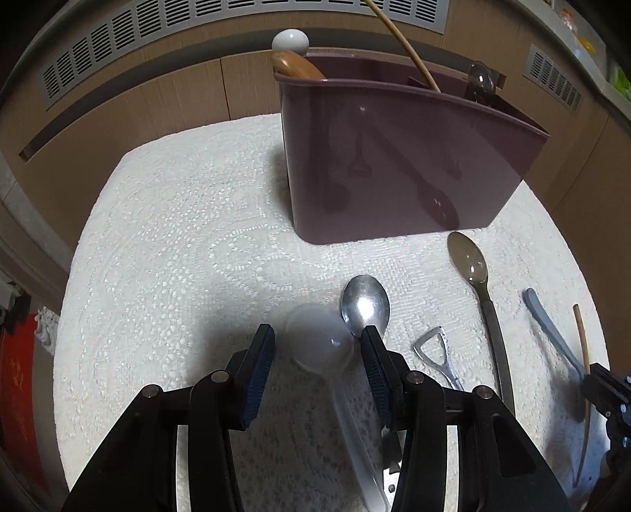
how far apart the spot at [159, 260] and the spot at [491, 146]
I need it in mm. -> Taking depth into account, the spot at [159, 260] and the spot at [491, 146] are 228 millimeters apart.
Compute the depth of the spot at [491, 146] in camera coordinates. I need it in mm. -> From where the picture was taken, the spot at [491, 146] is about 99 millimeters away.
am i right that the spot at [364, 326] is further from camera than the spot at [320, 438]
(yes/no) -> yes
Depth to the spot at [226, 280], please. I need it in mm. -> The scene depth at the spot at [226, 280] is 143 millimeters.
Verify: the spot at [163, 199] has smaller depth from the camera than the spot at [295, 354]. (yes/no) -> no
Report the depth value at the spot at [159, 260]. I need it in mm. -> From the viewpoint of this photo, the spot at [159, 260] is 149 millimeters away.
